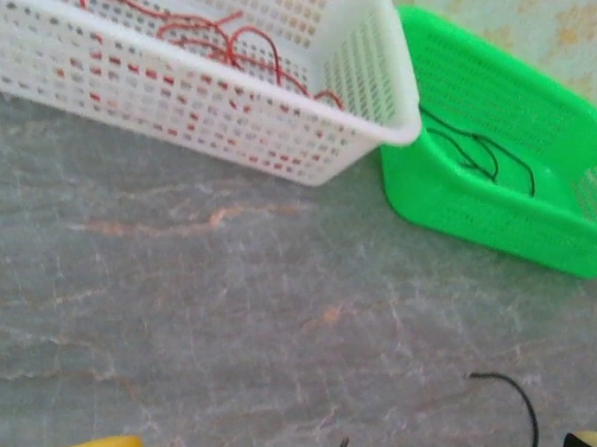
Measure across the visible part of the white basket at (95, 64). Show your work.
Actual size ≈ 29.4 cm
Opposite edges: (8, 92), (417, 92)
Apparent size = 417 − 8 = 409 px
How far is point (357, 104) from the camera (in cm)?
41.9
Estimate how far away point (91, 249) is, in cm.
29.4
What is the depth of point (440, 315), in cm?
41.4
